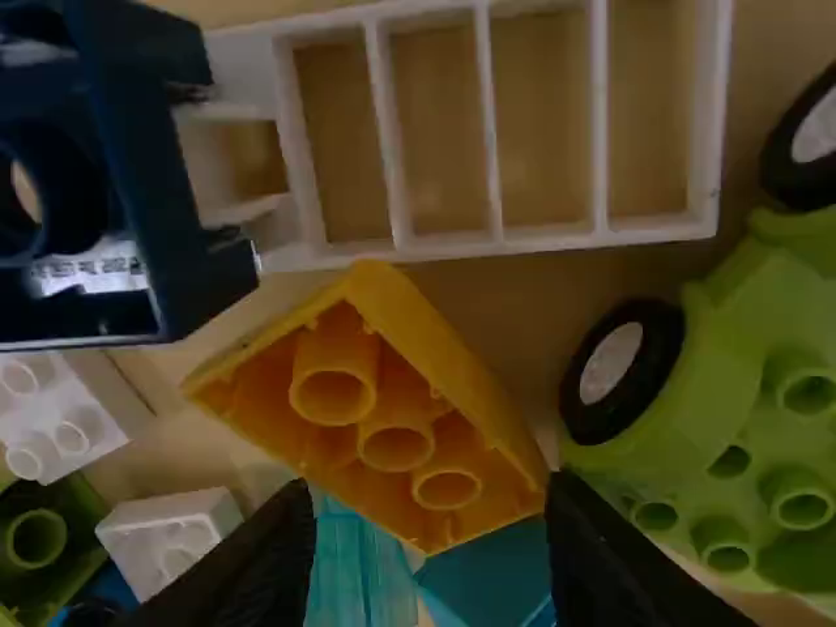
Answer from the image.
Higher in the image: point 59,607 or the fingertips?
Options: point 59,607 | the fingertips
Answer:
the fingertips
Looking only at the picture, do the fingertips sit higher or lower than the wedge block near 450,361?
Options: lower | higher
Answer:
lower
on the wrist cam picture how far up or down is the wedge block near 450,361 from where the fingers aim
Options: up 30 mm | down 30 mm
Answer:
up 30 mm
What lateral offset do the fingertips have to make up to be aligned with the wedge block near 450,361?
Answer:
Right 3 mm
